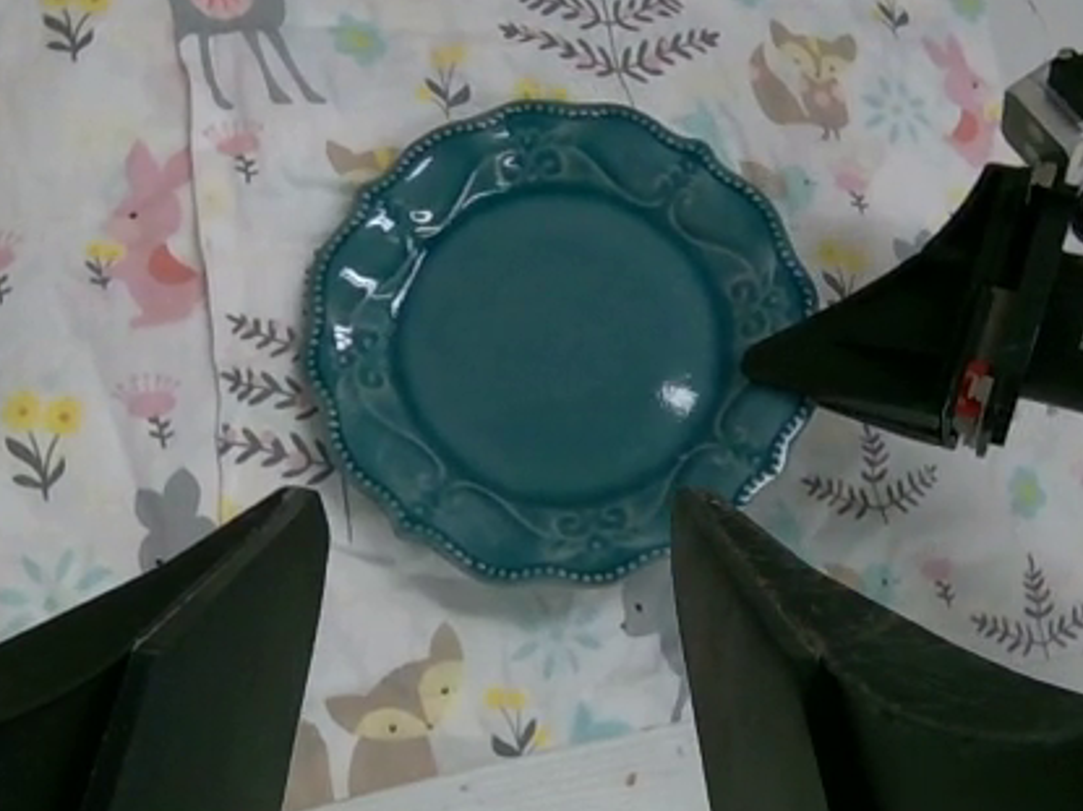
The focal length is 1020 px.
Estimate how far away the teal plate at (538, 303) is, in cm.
42.0
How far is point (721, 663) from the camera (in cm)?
11.2
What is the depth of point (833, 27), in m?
0.530
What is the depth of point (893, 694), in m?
0.072
